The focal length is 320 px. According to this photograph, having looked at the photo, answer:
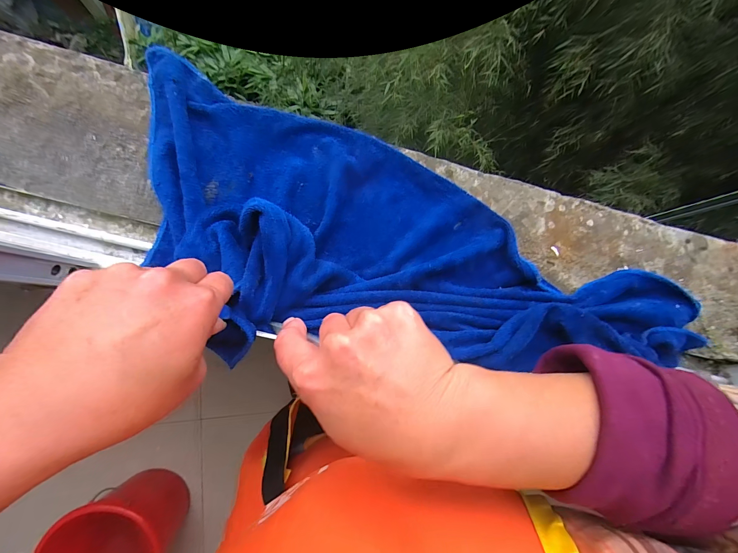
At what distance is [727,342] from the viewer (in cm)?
33.0

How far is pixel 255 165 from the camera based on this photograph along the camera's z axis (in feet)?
0.906

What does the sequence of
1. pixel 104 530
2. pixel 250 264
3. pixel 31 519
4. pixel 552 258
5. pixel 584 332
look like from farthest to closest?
pixel 31 519, pixel 104 530, pixel 552 258, pixel 584 332, pixel 250 264

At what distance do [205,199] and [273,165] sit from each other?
0.208ft

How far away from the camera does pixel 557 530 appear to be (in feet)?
0.583

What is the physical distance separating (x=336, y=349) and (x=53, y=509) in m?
1.502

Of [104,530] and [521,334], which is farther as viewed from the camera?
[104,530]

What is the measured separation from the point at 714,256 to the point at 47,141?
2.104 ft

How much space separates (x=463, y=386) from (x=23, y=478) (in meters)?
0.177

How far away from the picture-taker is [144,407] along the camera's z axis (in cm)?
14.2

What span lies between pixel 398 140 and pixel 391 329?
2.468 m

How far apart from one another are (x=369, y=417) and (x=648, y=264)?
344mm

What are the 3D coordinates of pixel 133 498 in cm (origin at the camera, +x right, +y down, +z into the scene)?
(-66.1, 62.4, 89.7)

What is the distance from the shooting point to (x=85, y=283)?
153 millimetres

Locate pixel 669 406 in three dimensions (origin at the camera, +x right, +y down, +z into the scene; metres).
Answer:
(0.148, 0.064, 0.157)

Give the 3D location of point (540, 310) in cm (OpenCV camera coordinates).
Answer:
(14.6, 2.9, 27.2)

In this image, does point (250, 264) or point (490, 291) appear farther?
point (490, 291)

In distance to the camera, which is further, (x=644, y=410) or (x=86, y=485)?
(x=86, y=485)

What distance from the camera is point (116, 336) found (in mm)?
140

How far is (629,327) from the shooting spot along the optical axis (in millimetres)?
291

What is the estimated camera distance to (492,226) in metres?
0.303

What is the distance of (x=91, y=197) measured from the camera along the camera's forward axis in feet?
0.857

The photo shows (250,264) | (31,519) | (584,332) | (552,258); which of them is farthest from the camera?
(31,519)
